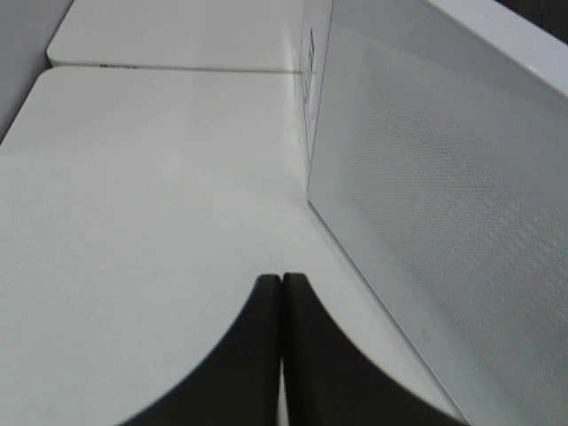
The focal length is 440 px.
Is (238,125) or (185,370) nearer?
(185,370)

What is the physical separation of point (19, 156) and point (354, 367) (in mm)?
496

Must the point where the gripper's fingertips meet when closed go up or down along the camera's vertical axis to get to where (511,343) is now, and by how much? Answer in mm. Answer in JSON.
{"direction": "down", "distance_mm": 52}

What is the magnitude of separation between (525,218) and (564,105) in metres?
0.058

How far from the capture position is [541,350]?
22.9cm

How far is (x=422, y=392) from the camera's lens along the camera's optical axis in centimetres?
33.0

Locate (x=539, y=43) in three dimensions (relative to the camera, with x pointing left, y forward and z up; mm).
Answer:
(-116, 199, 68)

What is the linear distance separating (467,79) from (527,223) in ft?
0.245

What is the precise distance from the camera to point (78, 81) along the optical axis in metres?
0.557

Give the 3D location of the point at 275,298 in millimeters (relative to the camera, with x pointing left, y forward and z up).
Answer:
(2, 101, -24)

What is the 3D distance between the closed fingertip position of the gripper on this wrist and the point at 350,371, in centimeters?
4.9

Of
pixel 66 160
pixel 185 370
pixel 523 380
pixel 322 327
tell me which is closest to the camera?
pixel 322 327

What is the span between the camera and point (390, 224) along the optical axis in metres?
0.320

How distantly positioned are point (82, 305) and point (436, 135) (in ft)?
0.998

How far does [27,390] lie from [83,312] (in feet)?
0.214

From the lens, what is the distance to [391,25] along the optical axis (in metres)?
0.249

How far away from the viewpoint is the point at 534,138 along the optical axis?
0.630 feet

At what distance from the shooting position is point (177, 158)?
0.478m

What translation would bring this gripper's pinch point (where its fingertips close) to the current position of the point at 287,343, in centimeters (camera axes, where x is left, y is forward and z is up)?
(-0.1, -2.3, -0.1)

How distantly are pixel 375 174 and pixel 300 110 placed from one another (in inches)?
9.63

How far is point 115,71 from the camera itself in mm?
573

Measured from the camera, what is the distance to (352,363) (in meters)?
0.076

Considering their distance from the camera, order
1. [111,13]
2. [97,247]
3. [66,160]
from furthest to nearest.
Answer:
1. [111,13]
2. [66,160]
3. [97,247]

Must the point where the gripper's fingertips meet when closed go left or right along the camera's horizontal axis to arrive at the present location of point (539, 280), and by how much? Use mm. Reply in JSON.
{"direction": "right", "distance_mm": 125}

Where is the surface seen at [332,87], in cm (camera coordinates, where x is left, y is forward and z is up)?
(-3.7, 32.6, 7.9)

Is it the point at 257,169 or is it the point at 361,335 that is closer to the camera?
the point at 361,335

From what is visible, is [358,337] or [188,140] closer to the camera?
[358,337]
